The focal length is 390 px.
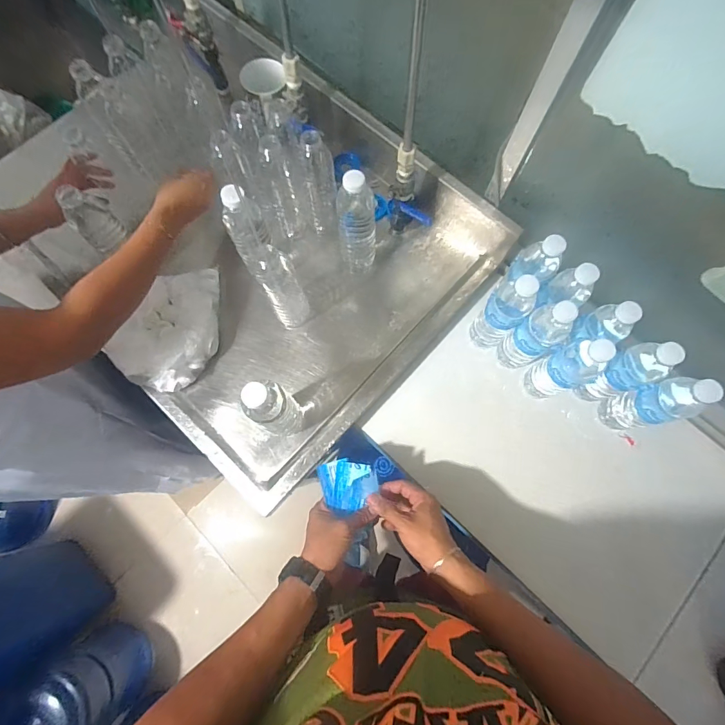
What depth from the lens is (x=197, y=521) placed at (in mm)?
1431

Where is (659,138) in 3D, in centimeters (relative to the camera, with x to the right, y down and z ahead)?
(34.6, -26.2, 46.0)

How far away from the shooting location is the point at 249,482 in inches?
24.76

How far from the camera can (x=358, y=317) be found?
72.4cm

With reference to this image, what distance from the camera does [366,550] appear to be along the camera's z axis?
135.5cm

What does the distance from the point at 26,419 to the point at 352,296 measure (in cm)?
54.0

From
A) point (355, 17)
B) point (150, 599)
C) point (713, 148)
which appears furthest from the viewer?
point (150, 599)

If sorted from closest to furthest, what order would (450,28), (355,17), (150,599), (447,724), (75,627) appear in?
(447,724) < (450,28) < (355,17) < (75,627) < (150,599)

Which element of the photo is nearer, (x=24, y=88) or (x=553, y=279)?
(x=553, y=279)

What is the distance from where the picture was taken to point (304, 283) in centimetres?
73.2

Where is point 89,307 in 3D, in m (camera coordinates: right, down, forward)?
(-0.352, -0.071, 0.503)

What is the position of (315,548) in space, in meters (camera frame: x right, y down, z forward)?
(-0.062, 0.246, 0.517)

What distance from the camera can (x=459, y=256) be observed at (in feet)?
2.47

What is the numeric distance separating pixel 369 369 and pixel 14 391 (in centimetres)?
51.0

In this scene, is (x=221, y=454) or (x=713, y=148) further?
(x=221, y=454)

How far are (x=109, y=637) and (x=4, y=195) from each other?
1.29 meters

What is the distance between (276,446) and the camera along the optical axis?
0.66 meters

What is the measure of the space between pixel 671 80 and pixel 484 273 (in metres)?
0.36

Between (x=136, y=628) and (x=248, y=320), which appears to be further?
(x=136, y=628)

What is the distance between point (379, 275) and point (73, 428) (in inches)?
23.55

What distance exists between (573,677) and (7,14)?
189.0 centimetres

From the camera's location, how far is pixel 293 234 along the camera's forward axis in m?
0.78

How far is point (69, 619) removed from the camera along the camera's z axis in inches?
47.57
